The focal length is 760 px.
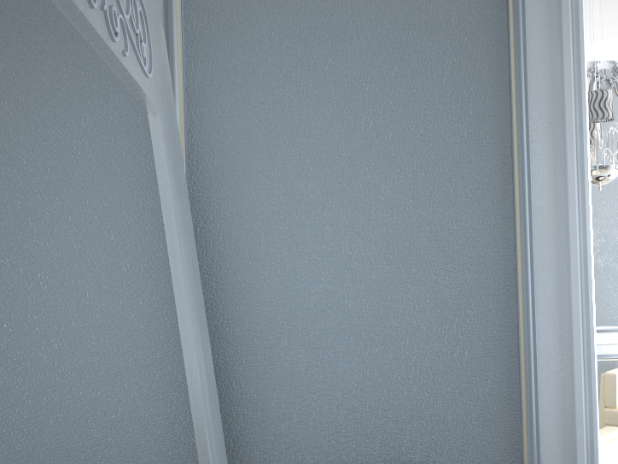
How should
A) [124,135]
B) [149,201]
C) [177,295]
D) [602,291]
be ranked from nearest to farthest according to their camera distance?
[124,135]
[149,201]
[177,295]
[602,291]

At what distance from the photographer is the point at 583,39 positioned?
5.82 ft

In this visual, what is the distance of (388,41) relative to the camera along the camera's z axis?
1.75 m

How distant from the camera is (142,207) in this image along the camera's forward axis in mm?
1138

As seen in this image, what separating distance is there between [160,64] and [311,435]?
0.87 m

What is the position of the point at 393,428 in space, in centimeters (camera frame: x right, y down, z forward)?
(19, 44, 171)

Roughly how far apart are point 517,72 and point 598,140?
7.53 feet

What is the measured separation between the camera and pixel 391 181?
68.1 inches

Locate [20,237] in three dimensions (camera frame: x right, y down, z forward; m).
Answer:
(-0.22, 0.00, 0.57)

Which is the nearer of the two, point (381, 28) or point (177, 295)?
point (177, 295)

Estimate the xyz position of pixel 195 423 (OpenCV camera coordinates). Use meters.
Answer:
(-0.20, 0.34, 1.34)

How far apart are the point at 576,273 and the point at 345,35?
75cm

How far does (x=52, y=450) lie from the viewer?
22.4 inches

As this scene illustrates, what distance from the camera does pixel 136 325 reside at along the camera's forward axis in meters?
0.95

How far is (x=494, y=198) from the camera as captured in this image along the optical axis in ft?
5.70

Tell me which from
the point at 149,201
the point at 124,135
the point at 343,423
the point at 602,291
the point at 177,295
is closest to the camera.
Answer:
the point at 124,135

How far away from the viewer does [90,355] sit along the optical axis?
0.72 metres

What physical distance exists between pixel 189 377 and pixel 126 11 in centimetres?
63

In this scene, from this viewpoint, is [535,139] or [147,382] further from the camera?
[535,139]

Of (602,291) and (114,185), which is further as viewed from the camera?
(602,291)

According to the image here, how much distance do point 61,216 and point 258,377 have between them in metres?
1.07

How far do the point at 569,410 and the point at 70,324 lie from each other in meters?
1.36

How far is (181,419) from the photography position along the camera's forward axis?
1194mm
